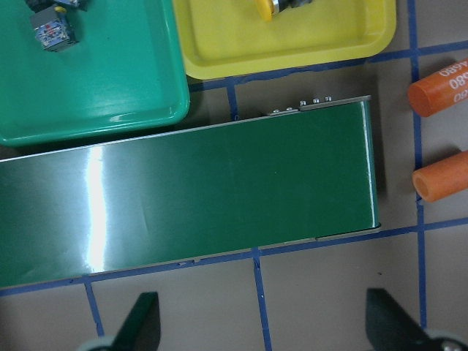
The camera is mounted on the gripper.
From the hand camera's perspective, the yellow cap at [264, 11] is offset from the gripper centerline by 220 millimetres up.
The forward distance from the fingertips along the gripper's pointing direction to the yellow cap at [264, 11] is 257 millimetres.
With the gripper as reference, the yellow cap at [264, 11] sits to the right.
